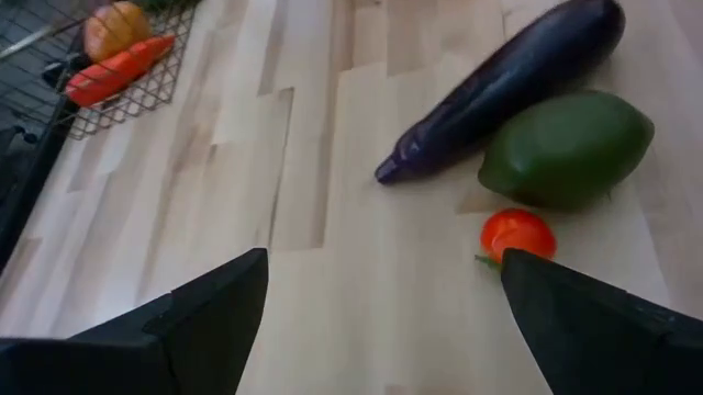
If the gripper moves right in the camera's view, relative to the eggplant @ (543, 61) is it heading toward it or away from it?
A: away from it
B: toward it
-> B
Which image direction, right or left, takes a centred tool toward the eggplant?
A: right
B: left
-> A
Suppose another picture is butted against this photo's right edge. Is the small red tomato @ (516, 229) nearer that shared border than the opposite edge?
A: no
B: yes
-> B
